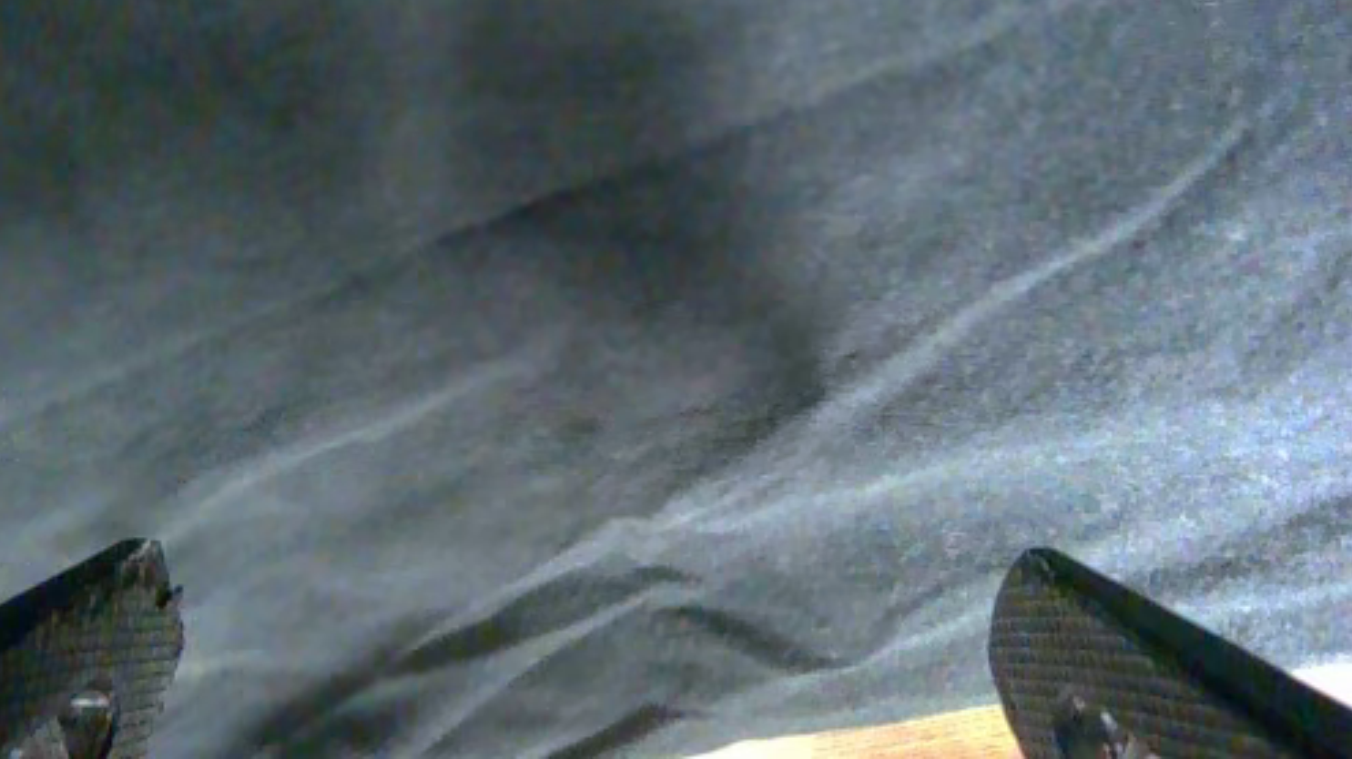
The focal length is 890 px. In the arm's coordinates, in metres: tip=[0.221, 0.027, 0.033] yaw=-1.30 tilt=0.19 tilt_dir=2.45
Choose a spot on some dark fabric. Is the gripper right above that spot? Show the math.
Dark fabric: at (607, 214)
Going straight down, the gripper lands at: (634, 343)
Error right in the image ≈ -0.004 m
Error up in the image ≈ 0.022 m
Image right, in the arm's axes = (cos(yaw), sin(yaw)) = (cos(-1.30), sin(-1.30)) = (0.267, -0.964)
Image up, in the arm's axes = (-sin(yaw), cos(yaw)) = (0.964, 0.267)
Move = error right × image right + error up × image up = -0.004 × (0.267, -0.964) + 0.022 × (0.964, 0.267) = (0.020, 0.010) m
Target = tip + move = (0.221, 0.027) + (0.020, 0.010) = (0.241, 0.037) m
Distance to move = √(0.020² + 0.010²) = 0.022 m
Lined up (within 0.02 m)? 0.022 ≥ 0.02, so no
